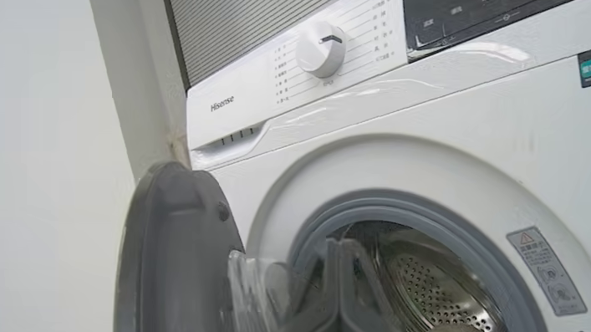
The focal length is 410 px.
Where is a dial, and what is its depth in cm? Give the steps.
Position in the image: (320, 49)
Endpoints: (320, 20), (320, 78)
Apparent span = 78 - 20 = 58 px
Real span ≈ 5.6 cm
Distance from the camera = focal length × real span / apparent span = 410 × 5.6 / 58 = 39.6 cm
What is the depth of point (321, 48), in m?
0.413
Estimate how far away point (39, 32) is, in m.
1.348
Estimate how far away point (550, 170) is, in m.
0.306
